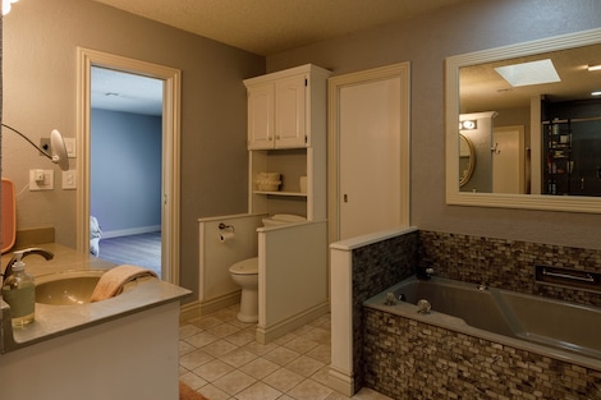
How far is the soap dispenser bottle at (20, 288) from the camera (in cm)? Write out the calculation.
Endpoints: (10, 267), (31, 322)
Physical size ~ 15.8 cm
Apparent size = sqrt((31 - 10)**2 + (322 - 267)**2) = 59 px
Focal length ~ 370 px
Depth = focal length * physical size / apparent size = 370 * 15.8 / 59 = 99.1 cm
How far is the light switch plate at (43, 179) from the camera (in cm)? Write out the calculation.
Endpoints: (29, 179), (54, 179)
Physical size ~ 15.8 cm
Apparent size = 54 - 29 = 25 px
Depth = focal length * physical size / apparent size = 370 * 15.8 / 25 = 233.8 cm
